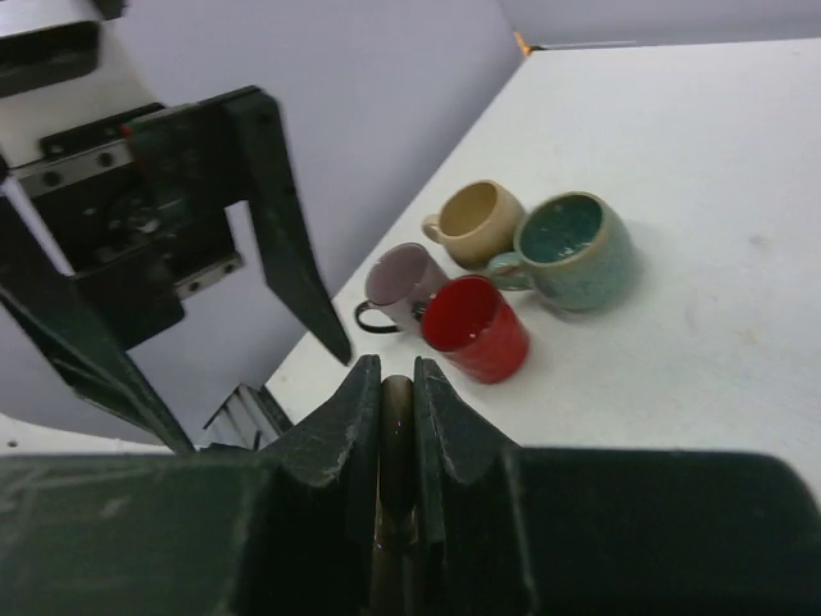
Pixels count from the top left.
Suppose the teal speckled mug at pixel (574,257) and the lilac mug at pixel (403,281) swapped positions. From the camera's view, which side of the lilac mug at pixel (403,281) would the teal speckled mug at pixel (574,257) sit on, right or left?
left
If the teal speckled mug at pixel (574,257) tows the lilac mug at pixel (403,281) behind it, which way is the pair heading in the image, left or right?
right
